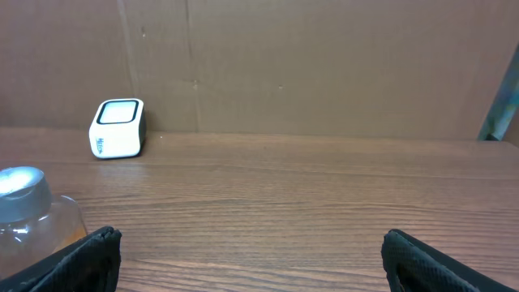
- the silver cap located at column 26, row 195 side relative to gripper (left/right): left
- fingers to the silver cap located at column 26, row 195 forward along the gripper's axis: 6.4cm
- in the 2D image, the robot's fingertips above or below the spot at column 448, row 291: above
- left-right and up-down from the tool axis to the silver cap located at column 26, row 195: left 14.7cm, then down 2.7cm
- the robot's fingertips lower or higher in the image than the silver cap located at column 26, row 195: lower
